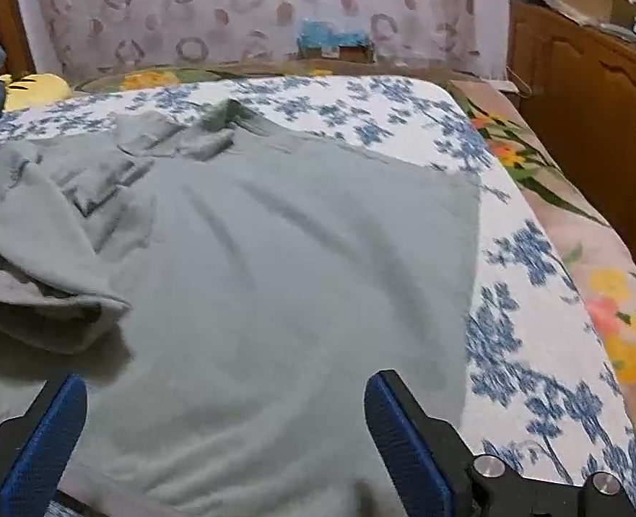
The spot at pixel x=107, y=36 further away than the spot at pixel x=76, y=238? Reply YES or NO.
YES

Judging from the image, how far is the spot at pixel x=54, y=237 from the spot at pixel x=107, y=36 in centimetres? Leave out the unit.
219.1

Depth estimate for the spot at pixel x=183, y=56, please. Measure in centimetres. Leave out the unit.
199.5

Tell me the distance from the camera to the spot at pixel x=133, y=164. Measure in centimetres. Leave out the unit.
31.7

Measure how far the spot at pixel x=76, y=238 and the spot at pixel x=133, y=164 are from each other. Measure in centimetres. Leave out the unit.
10.6

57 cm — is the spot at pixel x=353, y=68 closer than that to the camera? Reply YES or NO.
NO

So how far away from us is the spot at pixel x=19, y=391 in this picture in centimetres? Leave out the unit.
16.2

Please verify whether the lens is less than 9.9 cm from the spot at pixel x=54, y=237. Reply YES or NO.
NO

